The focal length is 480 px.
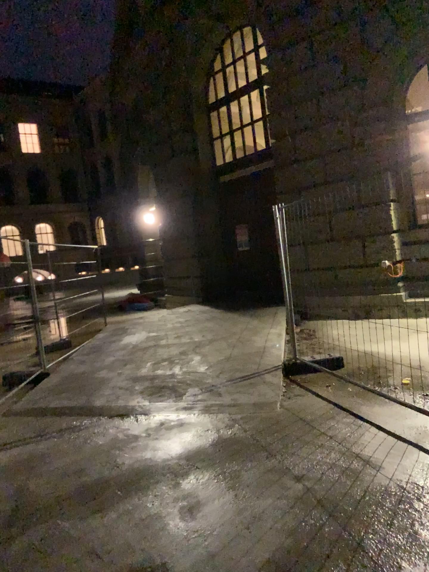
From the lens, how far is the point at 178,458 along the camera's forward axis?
3.38m

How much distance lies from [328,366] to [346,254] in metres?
1.11

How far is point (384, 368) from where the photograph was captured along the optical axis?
390cm

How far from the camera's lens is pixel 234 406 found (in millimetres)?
4398

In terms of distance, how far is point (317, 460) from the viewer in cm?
312

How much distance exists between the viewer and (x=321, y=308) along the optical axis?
4781 millimetres

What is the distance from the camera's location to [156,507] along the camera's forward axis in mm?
2736

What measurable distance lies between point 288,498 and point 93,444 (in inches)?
71.1

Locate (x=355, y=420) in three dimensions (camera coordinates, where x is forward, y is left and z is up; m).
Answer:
(3.78, -1.12, -1.11)

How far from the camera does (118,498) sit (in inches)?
114

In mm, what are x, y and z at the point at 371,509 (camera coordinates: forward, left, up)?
(2494, -823, -1202)

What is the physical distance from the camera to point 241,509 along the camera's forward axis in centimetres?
262

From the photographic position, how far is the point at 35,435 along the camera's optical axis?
13.8 ft

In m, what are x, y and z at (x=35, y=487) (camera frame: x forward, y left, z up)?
(3.18, 1.19, -1.39)

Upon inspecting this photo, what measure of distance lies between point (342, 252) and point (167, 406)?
7.17 ft

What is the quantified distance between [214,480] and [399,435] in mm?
1387

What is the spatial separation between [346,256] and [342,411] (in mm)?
1327
